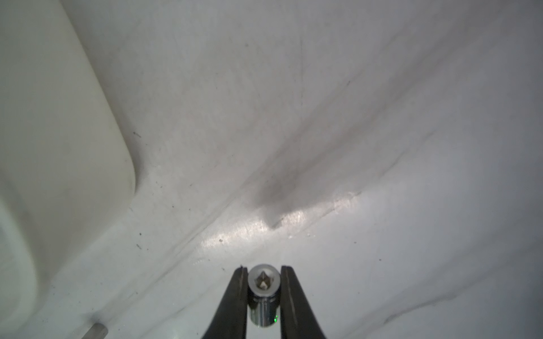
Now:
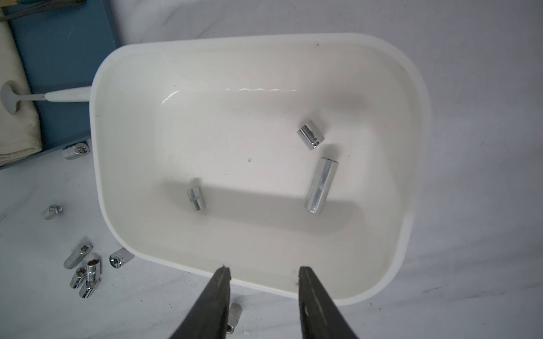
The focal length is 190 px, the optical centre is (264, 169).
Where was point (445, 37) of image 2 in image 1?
out of view
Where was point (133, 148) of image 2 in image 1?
out of view
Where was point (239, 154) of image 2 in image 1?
out of view
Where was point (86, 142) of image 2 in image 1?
out of view
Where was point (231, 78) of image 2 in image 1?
out of view
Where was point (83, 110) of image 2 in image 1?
out of view
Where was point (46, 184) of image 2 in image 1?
out of view
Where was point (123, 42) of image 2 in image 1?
out of view
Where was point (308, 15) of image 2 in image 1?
out of view
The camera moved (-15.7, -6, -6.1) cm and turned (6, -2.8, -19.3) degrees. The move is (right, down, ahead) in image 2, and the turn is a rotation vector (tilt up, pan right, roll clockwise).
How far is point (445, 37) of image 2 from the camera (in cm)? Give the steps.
Match in image 1: out of view, so can't triangulate
Depth ≈ 14.6 cm
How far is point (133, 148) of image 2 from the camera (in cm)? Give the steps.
Match in image 1: out of view, so can't triangulate
Depth ≈ 19.4 cm
